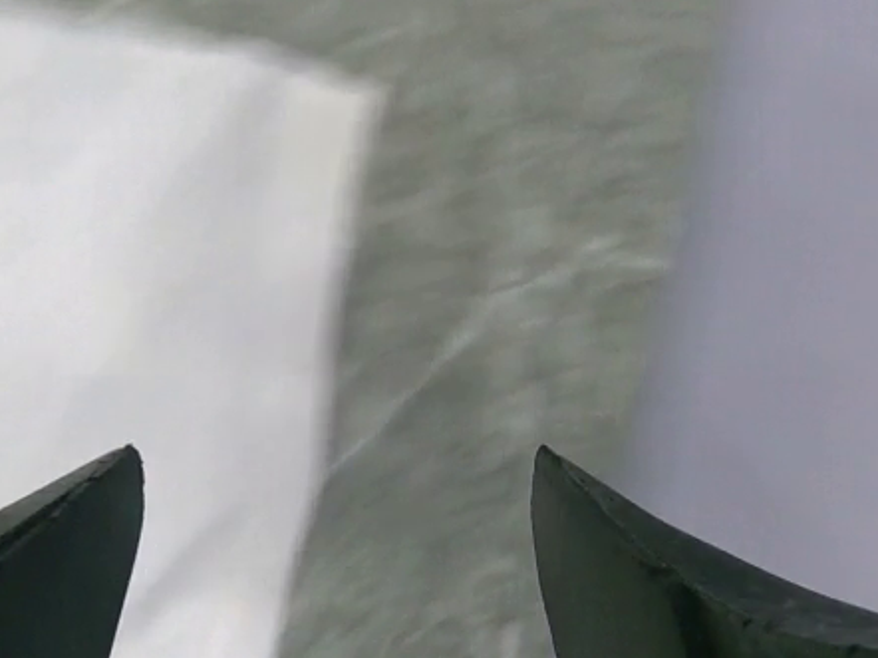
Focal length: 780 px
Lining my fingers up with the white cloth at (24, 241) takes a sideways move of 4.0 in left.
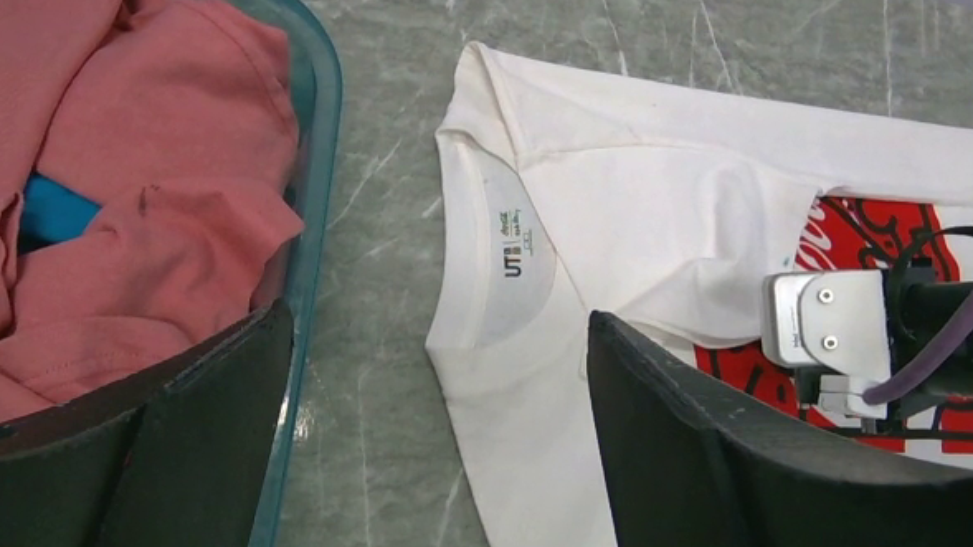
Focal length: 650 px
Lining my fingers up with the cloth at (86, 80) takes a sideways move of 6.0 in left.
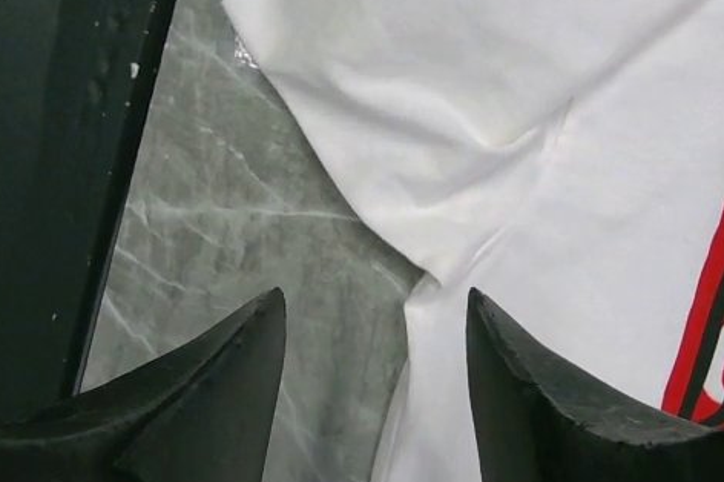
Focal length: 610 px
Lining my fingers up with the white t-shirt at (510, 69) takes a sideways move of 2.0 in right.
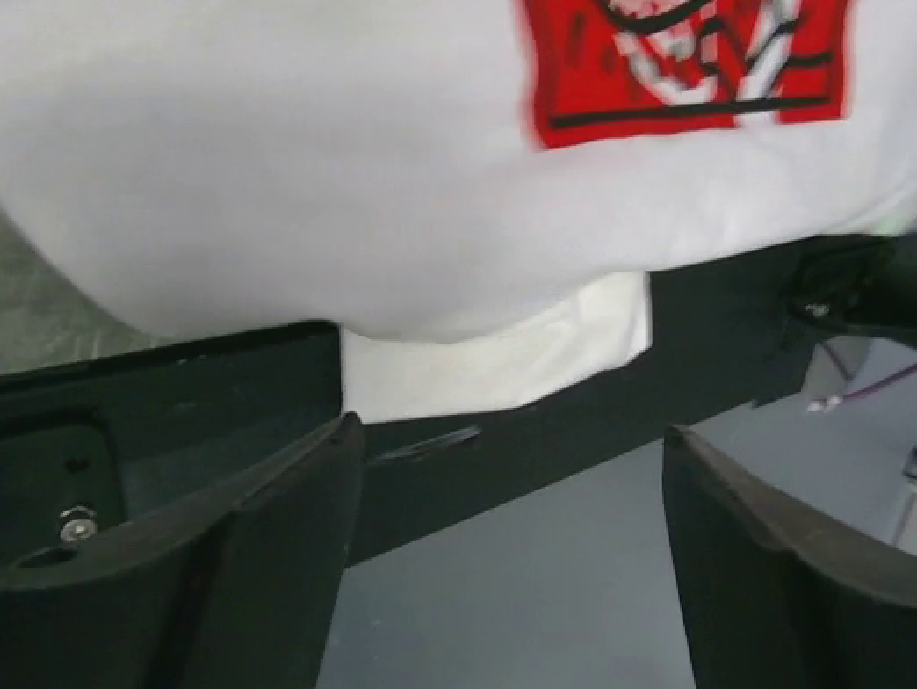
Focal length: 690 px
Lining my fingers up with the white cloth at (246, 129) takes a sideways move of 3.5 in left.
